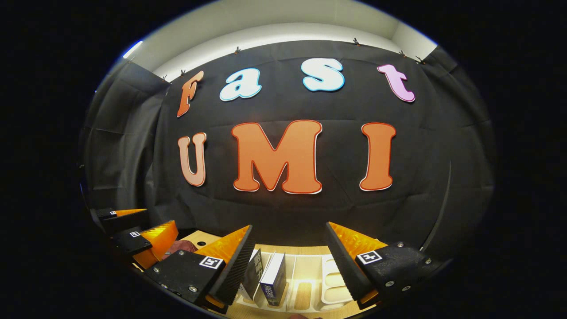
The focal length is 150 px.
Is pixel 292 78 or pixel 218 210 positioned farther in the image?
pixel 218 210

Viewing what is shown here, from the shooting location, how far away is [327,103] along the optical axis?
528 mm

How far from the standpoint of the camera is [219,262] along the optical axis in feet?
0.216

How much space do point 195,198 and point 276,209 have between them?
49.1 centimetres

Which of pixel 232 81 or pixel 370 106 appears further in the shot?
pixel 232 81

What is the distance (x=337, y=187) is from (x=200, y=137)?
0.698 m

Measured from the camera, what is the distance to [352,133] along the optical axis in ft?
1.663

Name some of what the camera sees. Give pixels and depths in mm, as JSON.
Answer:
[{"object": "maroon bag", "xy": [180, 247], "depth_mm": 391}, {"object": "white rack", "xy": [310, 270], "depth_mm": 349}]

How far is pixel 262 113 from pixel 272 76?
235mm

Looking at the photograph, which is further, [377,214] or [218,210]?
[218,210]

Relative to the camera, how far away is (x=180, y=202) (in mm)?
742

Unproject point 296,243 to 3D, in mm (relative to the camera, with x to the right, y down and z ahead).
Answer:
(61, 475, 647)

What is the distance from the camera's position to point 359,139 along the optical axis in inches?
19.84

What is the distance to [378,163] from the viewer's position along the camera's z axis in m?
0.494

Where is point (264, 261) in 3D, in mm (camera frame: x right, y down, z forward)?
(-68, 376, 377)

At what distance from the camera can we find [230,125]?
2.013 feet

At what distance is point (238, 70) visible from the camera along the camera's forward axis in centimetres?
62.2

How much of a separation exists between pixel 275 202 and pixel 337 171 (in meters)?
0.295
